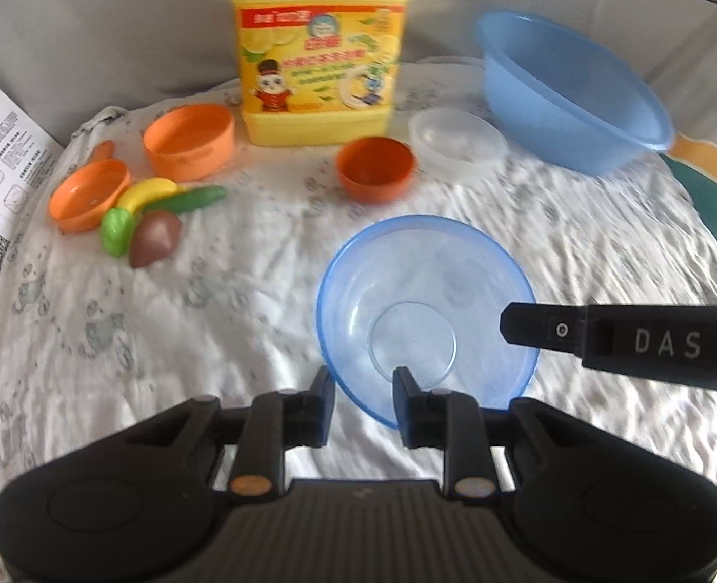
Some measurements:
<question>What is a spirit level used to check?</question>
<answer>Whether a surface is level</answer>
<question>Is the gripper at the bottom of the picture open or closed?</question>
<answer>It is open</answer>
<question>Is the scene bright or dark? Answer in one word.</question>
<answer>Bright</answer>
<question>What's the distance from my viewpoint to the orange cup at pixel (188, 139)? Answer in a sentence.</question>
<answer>The orange cup at pixel (188, 139) is at a depth of 344 mm.</answer>
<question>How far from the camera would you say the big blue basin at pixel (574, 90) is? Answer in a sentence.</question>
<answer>Measured from the camera, the big blue basin at pixel (574, 90) is 442 mm away.</answer>
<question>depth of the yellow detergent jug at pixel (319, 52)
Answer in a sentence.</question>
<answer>The camera sees the yellow detergent jug at pixel (319, 52) at a depth of 277 mm.</answer>
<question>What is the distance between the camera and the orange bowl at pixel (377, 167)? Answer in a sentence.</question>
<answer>The orange bowl at pixel (377, 167) is at a depth of 319 mm.</answer>
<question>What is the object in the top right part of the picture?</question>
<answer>It is a blue plastic basin.</answer>
